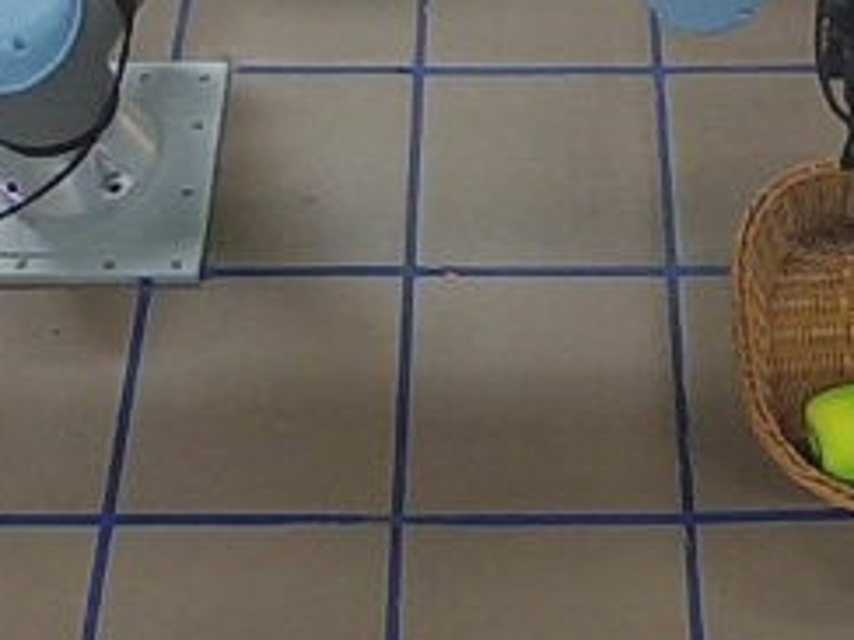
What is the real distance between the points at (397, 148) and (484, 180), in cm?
9.5
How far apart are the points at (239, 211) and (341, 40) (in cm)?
22.7
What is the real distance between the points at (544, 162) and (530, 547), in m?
0.393
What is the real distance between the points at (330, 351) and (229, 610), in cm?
24.3
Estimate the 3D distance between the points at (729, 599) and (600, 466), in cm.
15.3
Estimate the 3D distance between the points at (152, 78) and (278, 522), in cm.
48.9
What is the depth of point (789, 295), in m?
1.148
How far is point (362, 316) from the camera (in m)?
1.160
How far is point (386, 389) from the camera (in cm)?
112.2
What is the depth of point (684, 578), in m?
1.037
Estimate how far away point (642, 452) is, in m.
1.093
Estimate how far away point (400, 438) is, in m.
1.100
